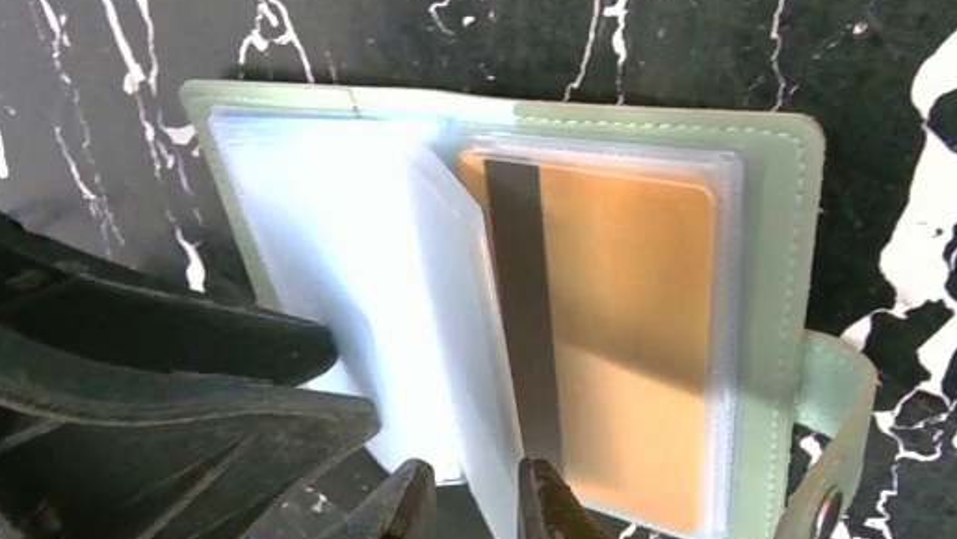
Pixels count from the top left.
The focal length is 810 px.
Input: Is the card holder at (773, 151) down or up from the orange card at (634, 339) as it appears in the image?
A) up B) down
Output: A)
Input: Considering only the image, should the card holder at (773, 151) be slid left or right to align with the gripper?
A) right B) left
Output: B)
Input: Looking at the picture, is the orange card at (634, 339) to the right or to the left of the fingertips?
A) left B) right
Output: B)
